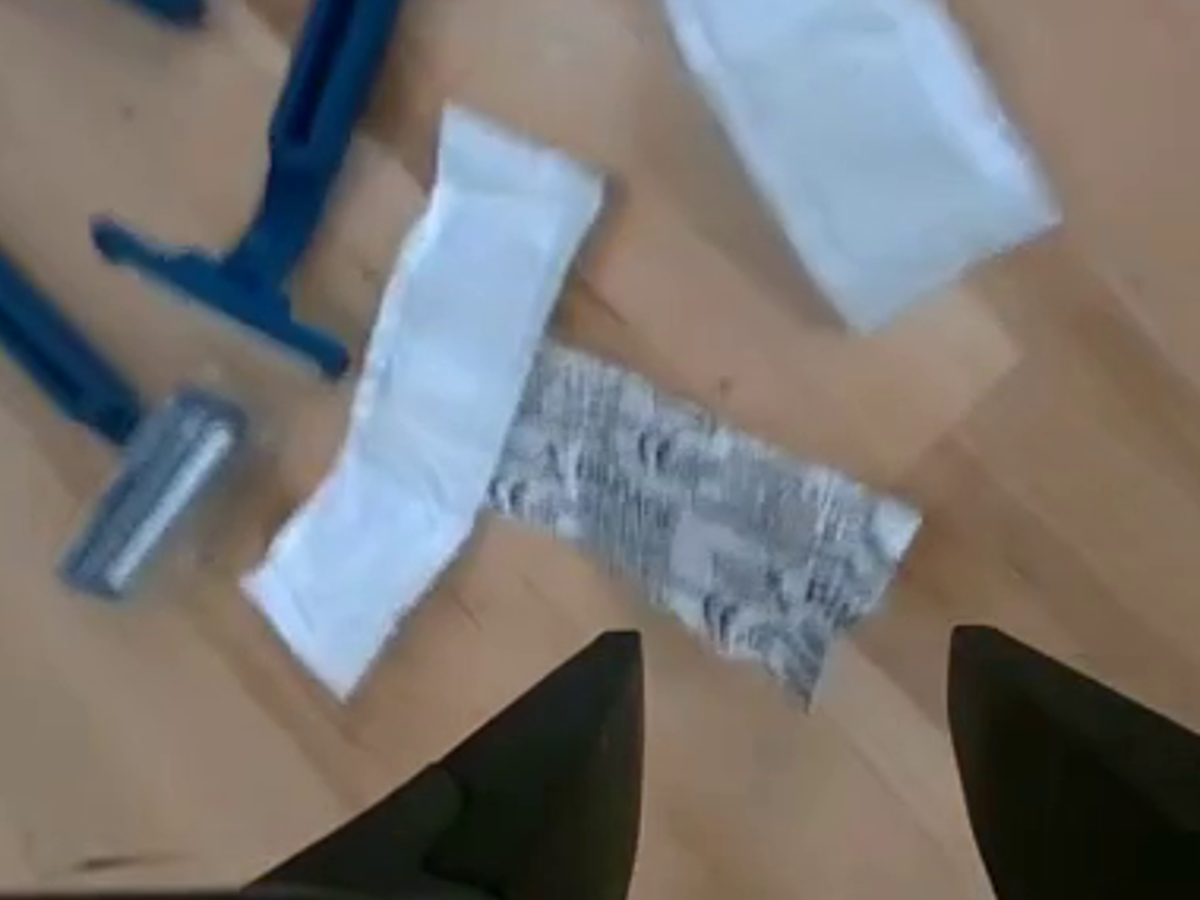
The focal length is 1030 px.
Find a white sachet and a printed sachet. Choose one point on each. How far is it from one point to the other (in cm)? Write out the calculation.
White sachet: at (431, 396), depth ≈ 15.5 cm
Printed sachet: at (699, 522), depth ≈ 13.2 cm
Offset across the image ≈ 4.5 cm
Depth offset = 15.5 − 13.2 = 2.3 cm
Distance = √(offset across the image² + depth offset²) = √(4.5² + 2.3²) = 5.1 cm
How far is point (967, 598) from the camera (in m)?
0.131
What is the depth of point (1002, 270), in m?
0.122
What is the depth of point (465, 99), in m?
0.148
